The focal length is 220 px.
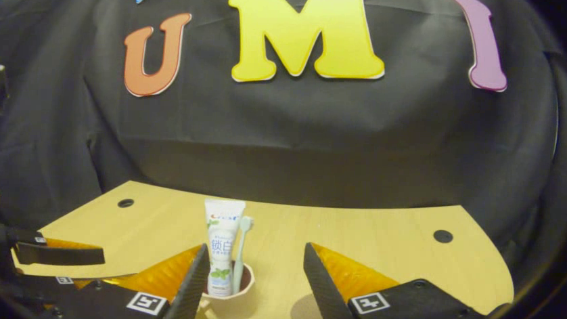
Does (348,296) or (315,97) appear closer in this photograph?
(348,296)

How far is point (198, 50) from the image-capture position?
1.721ft

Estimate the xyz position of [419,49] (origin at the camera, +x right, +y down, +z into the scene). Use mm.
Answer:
(308, -264, 346)

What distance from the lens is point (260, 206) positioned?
55.4cm

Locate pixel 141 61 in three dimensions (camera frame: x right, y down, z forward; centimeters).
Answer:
(-49.8, -40.3, 58.4)

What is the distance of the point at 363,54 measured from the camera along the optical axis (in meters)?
0.402

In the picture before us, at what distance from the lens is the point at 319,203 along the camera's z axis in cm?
55.3

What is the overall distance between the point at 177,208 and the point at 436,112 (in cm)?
68.2

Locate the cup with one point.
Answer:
(239, 304)

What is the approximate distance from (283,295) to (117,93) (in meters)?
0.925

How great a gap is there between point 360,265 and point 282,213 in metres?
0.426

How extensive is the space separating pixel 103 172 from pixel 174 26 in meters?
0.805

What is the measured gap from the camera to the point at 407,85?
38.7cm

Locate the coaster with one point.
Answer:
[306, 314]

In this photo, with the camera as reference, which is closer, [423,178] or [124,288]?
[124,288]

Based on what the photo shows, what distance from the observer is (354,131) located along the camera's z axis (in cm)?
46.3

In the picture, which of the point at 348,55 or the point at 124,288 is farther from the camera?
the point at 348,55

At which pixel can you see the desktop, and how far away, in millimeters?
(386, 243), 387 millimeters

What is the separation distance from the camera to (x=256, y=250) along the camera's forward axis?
0.384m

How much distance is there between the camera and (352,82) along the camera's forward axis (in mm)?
434
